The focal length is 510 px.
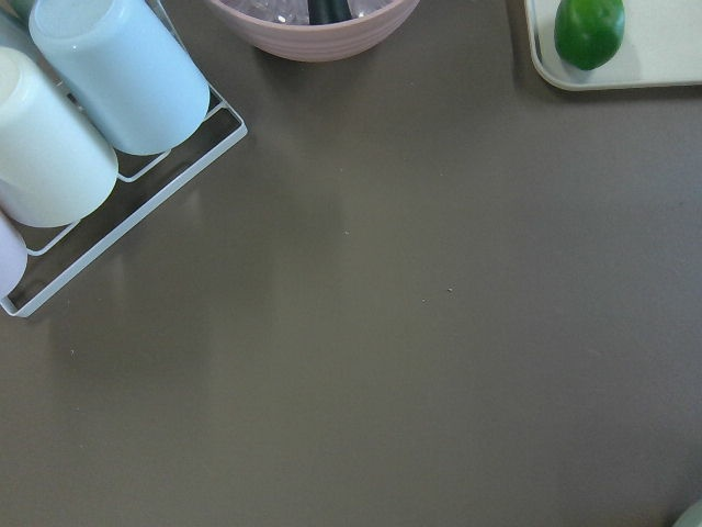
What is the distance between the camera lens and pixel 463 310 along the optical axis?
1.256 feet

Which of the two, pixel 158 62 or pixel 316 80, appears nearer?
pixel 158 62

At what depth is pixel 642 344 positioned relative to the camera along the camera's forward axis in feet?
1.241

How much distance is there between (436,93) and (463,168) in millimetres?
67

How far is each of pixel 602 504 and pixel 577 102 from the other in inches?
12.04

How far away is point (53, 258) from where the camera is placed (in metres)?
0.386

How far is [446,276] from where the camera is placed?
0.388 m

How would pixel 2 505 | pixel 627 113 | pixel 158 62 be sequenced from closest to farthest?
pixel 158 62 → pixel 2 505 → pixel 627 113

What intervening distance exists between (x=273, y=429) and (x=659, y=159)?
36.5cm

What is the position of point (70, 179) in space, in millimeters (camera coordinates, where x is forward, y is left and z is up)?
(282, 155, 48)

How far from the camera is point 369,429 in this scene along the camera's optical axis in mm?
367

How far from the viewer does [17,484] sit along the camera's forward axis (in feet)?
1.179

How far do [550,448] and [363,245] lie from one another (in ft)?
0.654

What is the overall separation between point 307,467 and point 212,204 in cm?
20.9

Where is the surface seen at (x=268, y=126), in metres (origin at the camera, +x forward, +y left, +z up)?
(0.410, 0.067, 0.112)

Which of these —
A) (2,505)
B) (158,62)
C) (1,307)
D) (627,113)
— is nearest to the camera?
(158,62)

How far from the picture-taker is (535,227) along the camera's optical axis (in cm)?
39.5

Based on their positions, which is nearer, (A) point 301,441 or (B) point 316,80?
(A) point 301,441

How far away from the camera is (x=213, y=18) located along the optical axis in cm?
42.9

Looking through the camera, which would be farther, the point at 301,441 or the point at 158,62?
the point at 301,441

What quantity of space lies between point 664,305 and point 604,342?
54mm

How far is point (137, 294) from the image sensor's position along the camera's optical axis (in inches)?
15.15

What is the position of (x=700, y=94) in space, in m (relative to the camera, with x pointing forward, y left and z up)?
(0.416, -0.286, 0.141)
